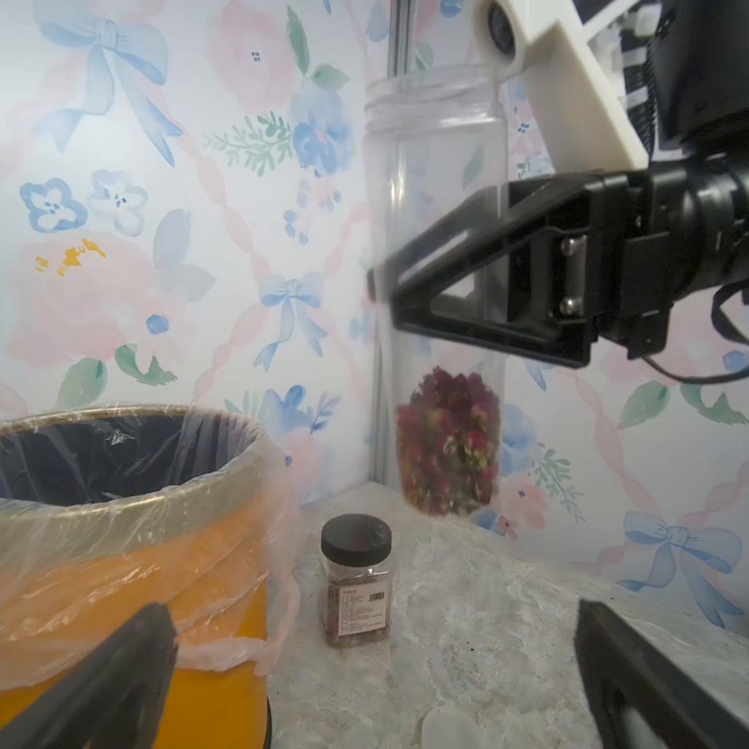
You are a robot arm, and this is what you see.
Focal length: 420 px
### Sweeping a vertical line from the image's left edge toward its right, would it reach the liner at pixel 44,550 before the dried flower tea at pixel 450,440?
yes

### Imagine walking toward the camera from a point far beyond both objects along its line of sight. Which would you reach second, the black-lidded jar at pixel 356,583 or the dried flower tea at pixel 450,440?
the dried flower tea

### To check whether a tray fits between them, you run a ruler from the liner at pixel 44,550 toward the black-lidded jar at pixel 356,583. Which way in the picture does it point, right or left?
right

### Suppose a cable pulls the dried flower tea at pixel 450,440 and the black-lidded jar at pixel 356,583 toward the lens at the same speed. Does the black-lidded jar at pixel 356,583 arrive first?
no

